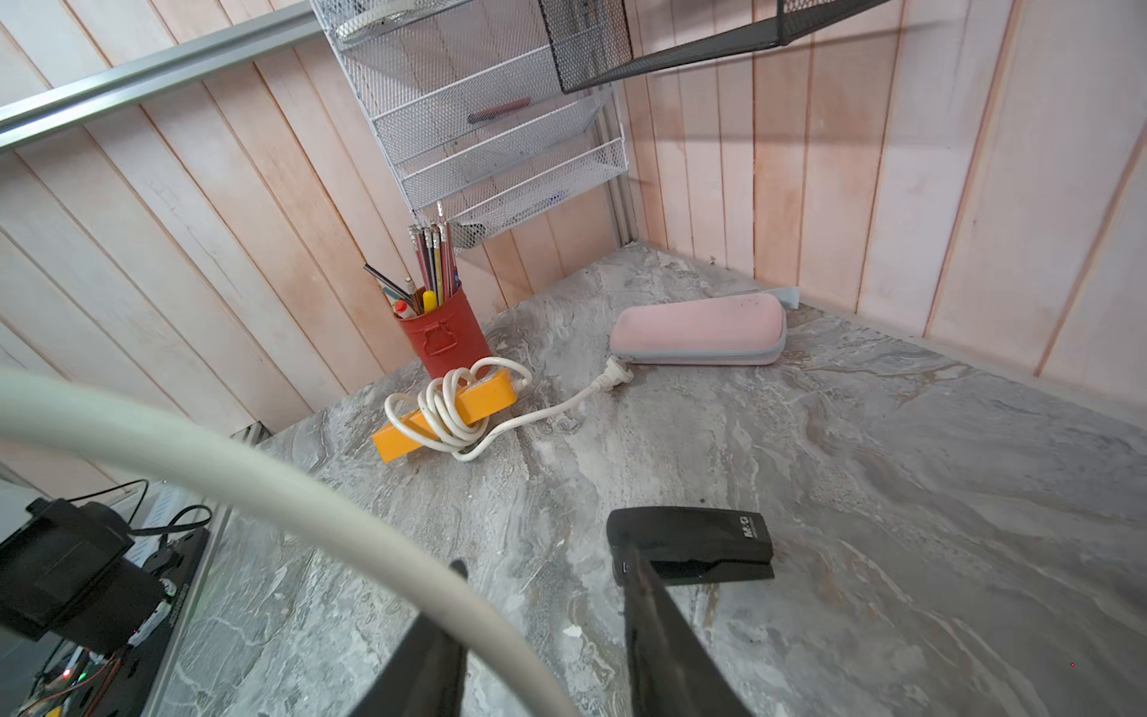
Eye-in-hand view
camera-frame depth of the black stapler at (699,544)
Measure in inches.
About 9.8 inches.
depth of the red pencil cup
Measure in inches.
About 19.7 inches.
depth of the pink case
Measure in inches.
About 15.6 inches.
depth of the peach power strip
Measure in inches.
About 16.4 inches.
